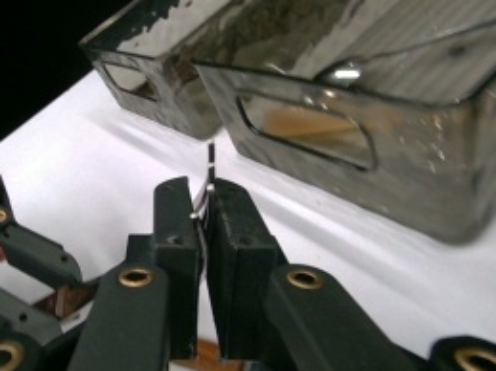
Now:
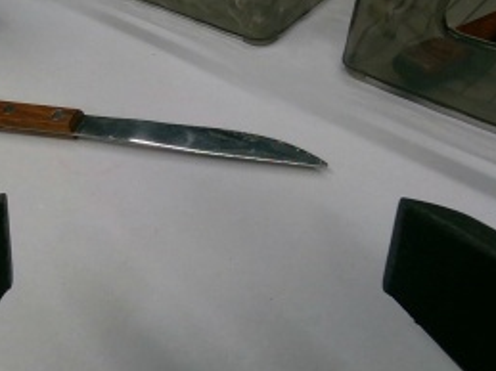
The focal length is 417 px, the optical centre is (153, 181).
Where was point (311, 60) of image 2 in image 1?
out of view
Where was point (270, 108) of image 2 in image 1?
hidden
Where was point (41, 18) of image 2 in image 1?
hidden
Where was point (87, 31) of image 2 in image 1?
hidden
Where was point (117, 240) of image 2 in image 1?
out of view
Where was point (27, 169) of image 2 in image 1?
out of view
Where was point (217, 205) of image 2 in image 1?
out of view
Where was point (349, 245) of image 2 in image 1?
out of view
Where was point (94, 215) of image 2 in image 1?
out of view
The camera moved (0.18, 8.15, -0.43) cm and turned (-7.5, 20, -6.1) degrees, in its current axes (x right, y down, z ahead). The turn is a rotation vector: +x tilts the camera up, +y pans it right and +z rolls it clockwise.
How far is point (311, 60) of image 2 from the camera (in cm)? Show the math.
Match in image 1: out of view, so can't triangulate
Depth ≈ 20.0 cm
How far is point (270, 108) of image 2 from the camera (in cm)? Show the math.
Match in image 1: hidden, so can't triangulate
Depth ≈ 18.4 cm
